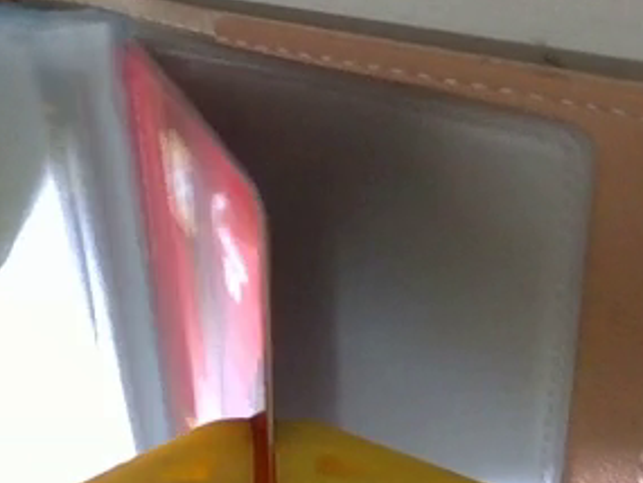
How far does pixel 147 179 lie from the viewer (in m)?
0.129

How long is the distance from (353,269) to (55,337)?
0.222 ft

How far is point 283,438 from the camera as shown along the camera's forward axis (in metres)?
0.087

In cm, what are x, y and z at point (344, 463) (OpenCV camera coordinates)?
(0.2, 2.0, 8.3)

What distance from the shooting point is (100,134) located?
126 mm

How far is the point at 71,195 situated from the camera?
5.20 inches

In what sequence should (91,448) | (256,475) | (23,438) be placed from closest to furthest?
(256,475), (91,448), (23,438)

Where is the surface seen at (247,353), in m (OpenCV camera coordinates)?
(-0.009, 0.014, 0.112)

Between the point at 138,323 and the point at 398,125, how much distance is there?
2.50 inches

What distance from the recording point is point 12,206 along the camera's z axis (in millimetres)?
143

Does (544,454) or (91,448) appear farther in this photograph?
(91,448)

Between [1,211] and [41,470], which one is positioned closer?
[1,211]

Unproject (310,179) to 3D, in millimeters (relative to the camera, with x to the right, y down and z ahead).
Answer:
(-2, -8, 111)

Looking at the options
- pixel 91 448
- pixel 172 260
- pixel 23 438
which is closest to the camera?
pixel 172 260

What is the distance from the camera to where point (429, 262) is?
10.6 centimetres

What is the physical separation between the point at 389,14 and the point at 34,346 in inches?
3.93

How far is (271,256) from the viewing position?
0.122 metres

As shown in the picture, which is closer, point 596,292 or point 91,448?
point 596,292

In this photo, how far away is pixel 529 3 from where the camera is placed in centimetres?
8.8

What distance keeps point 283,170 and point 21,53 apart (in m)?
0.043

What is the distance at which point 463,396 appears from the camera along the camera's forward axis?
0.371 feet

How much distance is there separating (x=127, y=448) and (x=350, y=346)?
0.194ft
